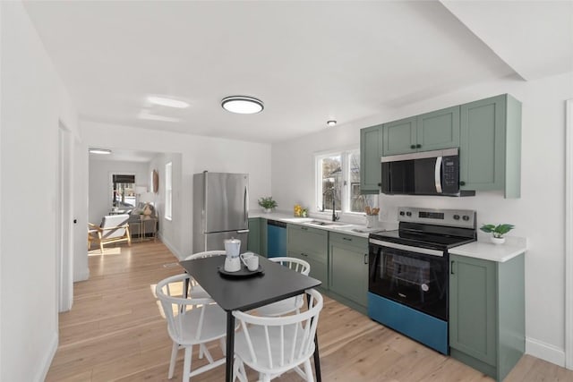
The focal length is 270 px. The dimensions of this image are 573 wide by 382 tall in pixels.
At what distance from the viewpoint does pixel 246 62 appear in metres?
2.18

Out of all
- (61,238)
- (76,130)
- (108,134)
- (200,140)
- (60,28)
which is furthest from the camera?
(200,140)

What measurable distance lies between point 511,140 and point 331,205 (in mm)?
2532

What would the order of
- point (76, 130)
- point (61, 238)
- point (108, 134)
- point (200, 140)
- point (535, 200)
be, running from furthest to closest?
point (200, 140) > point (108, 134) > point (76, 130) > point (61, 238) > point (535, 200)

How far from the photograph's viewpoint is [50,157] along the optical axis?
211 cm

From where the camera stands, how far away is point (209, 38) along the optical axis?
6.07ft

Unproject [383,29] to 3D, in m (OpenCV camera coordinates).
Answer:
(0.61, -1.02, 1.72)

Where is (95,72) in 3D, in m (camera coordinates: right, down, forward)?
(-1.67, -1.03, 2.39)

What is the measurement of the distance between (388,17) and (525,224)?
2.07 metres

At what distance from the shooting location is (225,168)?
211 inches

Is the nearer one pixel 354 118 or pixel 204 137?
pixel 354 118

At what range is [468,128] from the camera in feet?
7.78

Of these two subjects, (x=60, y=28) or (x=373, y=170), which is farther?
(x=373, y=170)

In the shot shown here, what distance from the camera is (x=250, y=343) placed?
144 cm

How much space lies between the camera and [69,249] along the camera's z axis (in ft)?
10.3

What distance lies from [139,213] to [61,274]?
15.5ft

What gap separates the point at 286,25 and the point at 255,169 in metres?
4.12

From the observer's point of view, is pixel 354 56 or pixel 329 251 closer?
pixel 354 56

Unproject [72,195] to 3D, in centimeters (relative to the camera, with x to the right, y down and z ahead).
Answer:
(-249, 5, 320)

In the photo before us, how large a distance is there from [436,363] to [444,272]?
28.2 inches

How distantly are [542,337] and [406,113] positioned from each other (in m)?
2.44

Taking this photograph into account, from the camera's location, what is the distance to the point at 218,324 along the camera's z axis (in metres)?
1.87

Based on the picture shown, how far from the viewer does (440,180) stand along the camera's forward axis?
8.20 feet
